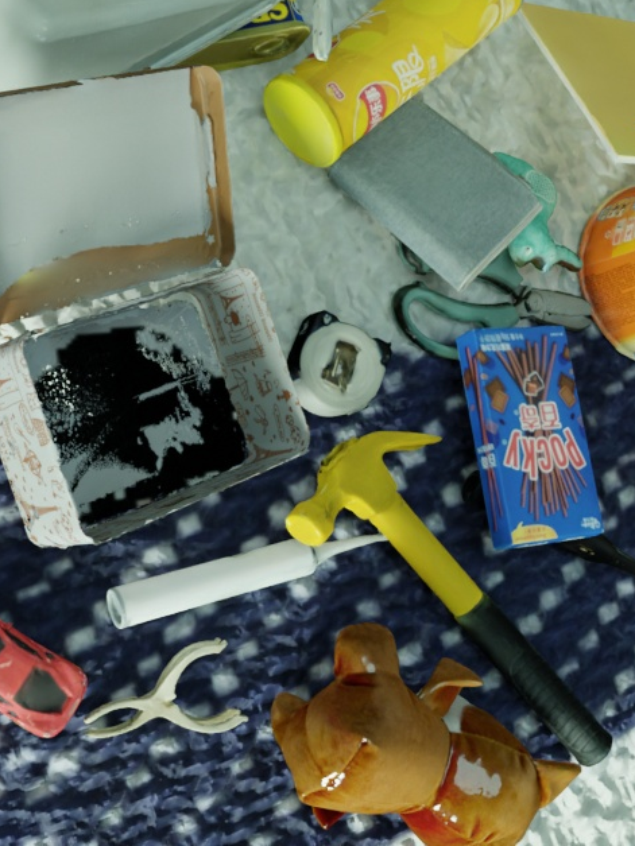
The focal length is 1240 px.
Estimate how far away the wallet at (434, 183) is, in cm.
90.3
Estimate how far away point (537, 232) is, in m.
0.926
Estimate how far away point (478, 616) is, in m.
0.848
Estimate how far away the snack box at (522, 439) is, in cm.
89.0
